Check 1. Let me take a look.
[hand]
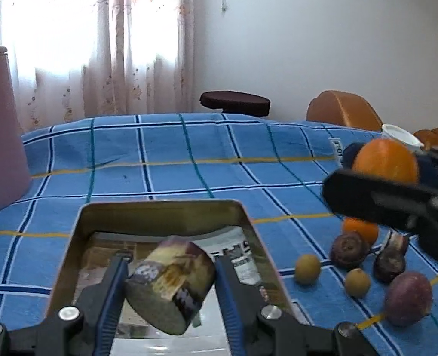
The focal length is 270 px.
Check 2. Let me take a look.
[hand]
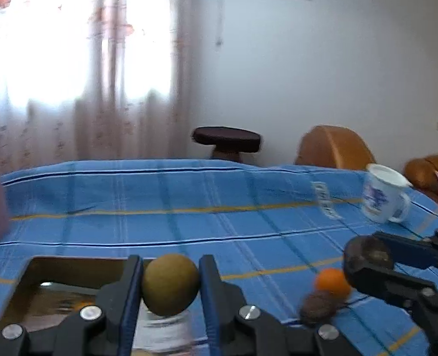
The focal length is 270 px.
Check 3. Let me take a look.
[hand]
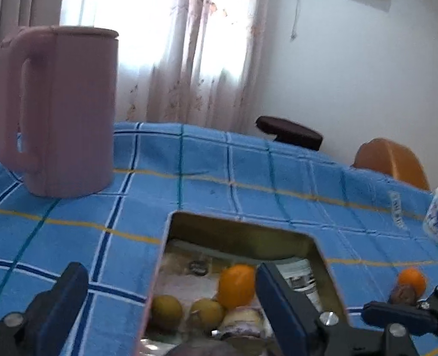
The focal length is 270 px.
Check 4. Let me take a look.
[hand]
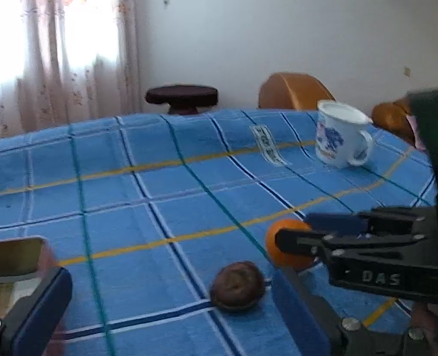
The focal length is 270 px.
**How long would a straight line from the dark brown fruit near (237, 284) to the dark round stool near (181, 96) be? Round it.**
roughly 1.94 meters

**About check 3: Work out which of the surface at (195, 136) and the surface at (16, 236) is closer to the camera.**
the surface at (16, 236)

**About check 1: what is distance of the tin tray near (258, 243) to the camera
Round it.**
roughly 0.20 meters

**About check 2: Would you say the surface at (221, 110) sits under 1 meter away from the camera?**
no

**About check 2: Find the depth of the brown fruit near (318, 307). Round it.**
roughly 0.22 meters

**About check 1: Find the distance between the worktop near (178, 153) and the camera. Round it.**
roughly 0.42 meters

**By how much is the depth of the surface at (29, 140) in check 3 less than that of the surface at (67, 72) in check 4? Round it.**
1.08 meters

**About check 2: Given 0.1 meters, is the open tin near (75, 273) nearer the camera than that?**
no

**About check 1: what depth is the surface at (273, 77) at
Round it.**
roughly 2.42 meters

